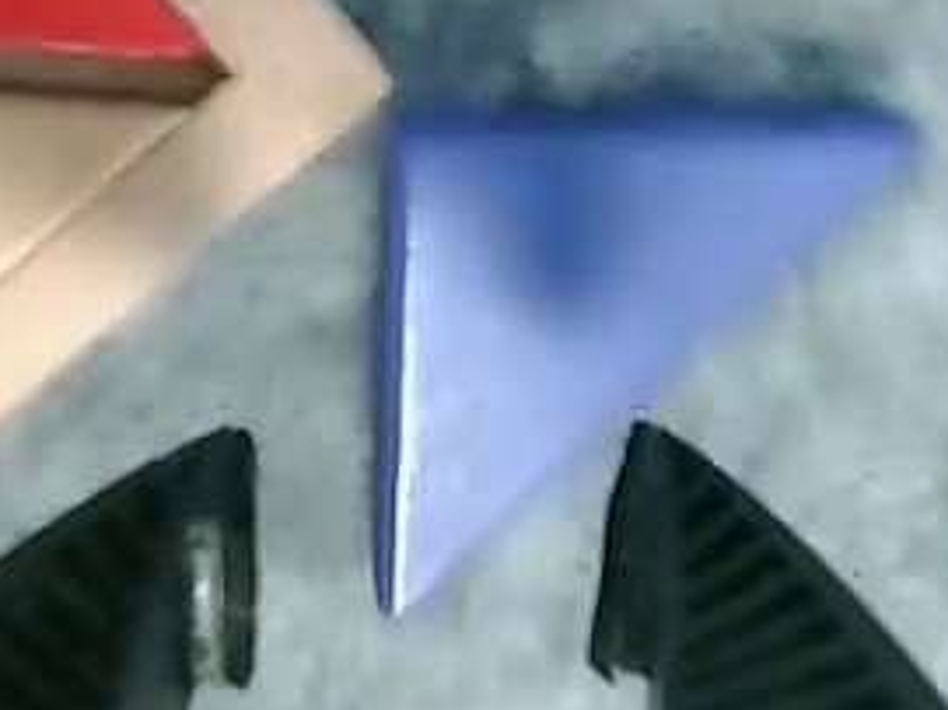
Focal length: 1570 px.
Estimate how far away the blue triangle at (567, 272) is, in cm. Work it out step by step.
Real size ≈ 3.5 cm
Edges: (419, 98), (662, 383)
Size in pixels = sqrt((662 - 419)^2 + (383 - 98)^2) = 375 px
Depth = focal length * real size / size in pixels = 1570 * 3.5 / 375 = 14.7 cm
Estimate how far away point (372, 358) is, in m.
0.148
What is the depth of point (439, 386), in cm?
14.5
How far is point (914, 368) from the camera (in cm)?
15.1
